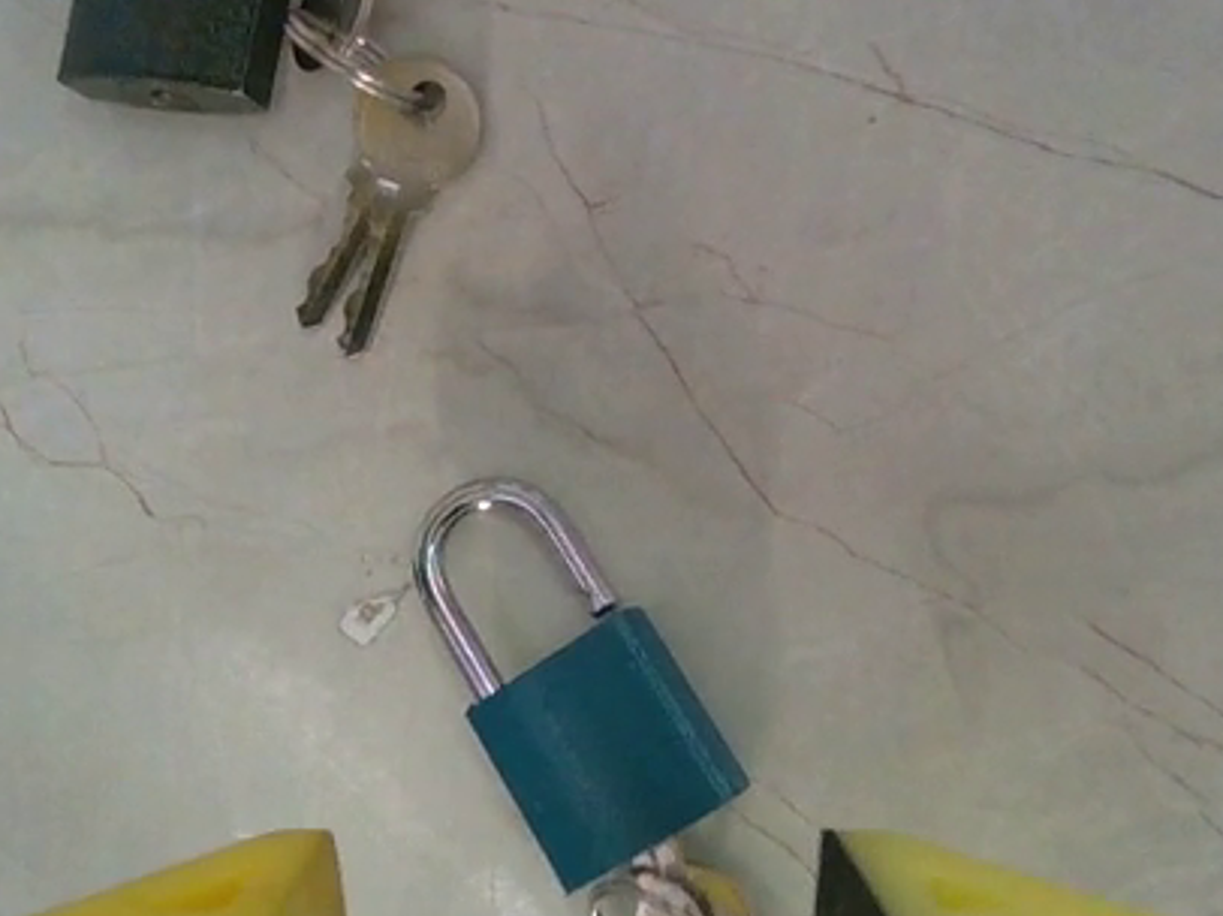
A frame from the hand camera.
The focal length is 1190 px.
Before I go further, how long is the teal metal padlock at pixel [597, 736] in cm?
5 cm
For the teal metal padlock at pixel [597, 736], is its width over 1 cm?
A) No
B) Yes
B)
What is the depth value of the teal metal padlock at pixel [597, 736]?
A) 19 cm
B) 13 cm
B)
